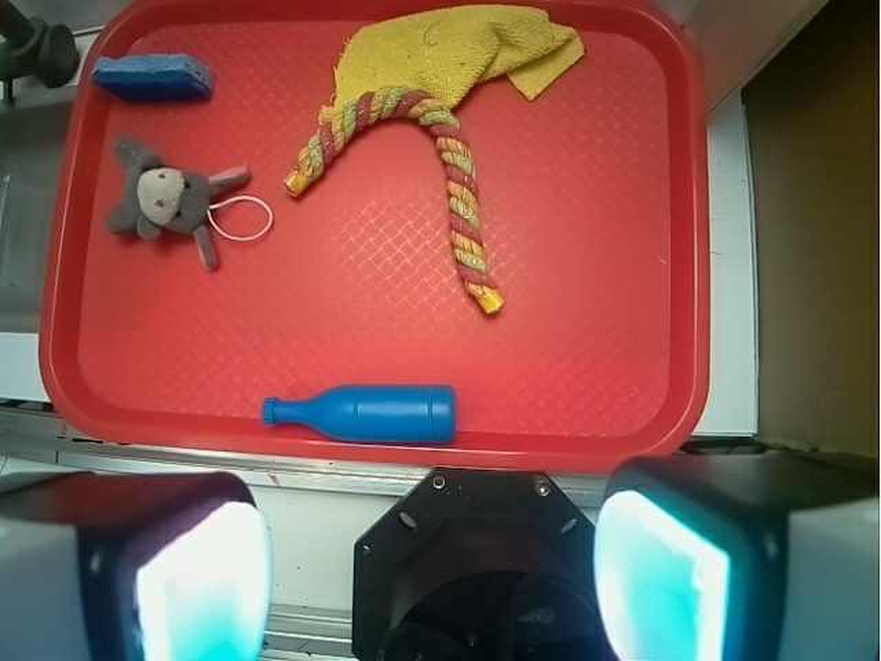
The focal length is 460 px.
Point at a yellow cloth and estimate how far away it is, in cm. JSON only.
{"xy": [442, 51], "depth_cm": 27.5}
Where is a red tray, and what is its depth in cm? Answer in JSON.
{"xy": [163, 351], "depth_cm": 28.8}
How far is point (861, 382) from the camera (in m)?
0.20
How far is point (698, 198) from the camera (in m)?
0.26
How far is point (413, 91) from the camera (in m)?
0.28
